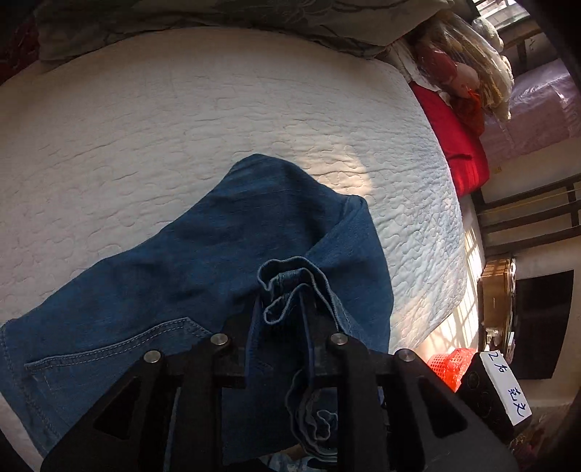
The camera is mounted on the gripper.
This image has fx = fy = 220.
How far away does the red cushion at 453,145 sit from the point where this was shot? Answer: 0.506m
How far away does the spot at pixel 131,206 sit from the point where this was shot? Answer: 0.148m
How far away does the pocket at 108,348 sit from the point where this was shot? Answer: 0.096m
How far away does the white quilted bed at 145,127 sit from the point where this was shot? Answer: 0.158m
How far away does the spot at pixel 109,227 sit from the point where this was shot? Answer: 0.138m
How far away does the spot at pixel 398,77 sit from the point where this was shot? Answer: 0.411m
